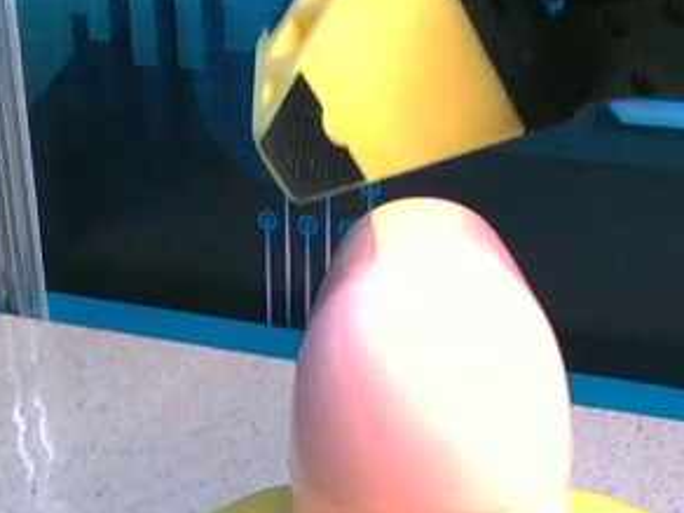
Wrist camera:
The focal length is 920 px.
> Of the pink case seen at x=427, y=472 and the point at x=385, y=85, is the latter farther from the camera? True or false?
true
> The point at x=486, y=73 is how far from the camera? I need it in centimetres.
19 cm
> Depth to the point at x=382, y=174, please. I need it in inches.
7 in
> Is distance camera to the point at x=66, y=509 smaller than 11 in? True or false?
false
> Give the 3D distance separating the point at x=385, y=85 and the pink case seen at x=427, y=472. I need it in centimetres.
12 cm
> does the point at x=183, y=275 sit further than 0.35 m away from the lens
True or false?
true
